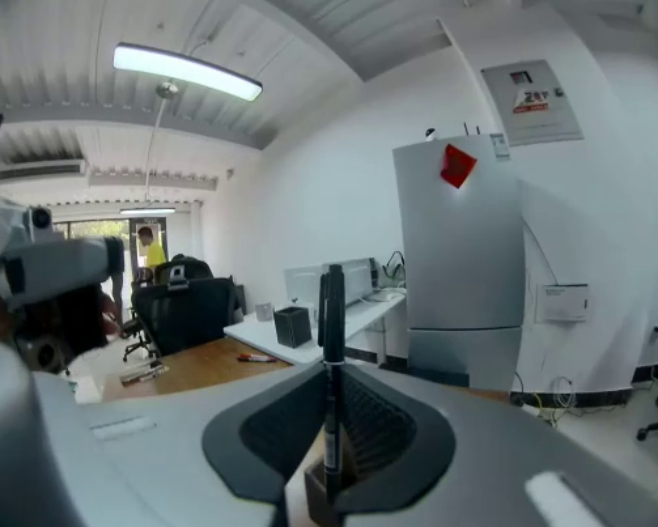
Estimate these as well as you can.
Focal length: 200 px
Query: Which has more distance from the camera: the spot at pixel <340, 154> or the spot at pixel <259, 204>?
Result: the spot at pixel <259, 204>
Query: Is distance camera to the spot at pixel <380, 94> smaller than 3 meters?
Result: yes
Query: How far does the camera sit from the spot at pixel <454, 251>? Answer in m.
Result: 0.73 meters
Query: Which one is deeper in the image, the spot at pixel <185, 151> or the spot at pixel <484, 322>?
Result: the spot at pixel <185, 151>
